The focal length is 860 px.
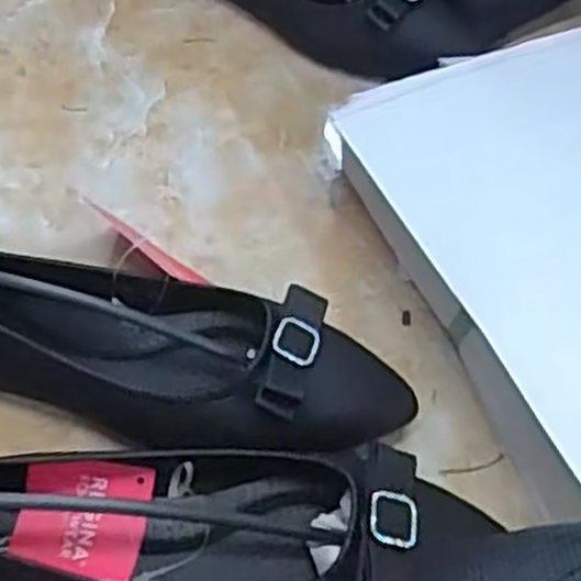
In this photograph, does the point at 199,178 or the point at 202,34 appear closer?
the point at 199,178

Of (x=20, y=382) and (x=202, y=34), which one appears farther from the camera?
(x=202, y=34)

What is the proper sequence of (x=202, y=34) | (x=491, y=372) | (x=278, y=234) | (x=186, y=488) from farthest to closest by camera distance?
(x=202, y=34), (x=278, y=234), (x=491, y=372), (x=186, y=488)

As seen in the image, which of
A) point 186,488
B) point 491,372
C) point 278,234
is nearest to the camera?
point 186,488

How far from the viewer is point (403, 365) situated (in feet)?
1.500

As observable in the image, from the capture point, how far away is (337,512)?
15.29 inches

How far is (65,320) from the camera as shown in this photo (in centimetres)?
43.2

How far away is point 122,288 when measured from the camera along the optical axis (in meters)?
0.427

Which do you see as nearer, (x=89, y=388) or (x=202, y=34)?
(x=89, y=388)

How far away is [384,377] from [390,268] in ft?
0.295

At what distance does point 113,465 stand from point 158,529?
0.113 ft

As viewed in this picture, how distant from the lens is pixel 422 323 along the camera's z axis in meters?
0.472

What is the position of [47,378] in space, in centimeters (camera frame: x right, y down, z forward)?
(-11.5, 4.1, 41.2)

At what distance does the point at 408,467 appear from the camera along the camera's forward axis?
1.216 ft

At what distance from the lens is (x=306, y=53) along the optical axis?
22.85 inches

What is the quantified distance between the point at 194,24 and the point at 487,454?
0.354 metres

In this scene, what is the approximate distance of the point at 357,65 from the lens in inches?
22.61

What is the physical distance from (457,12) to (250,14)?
146mm

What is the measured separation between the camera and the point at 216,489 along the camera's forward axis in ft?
1.308

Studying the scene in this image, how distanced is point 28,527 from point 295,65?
33.9 cm

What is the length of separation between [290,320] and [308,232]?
0.378ft

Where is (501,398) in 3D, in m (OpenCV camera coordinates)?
(0.102, 0.051, 0.428)

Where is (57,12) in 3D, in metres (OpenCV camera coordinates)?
(-0.166, -0.198, 0.592)
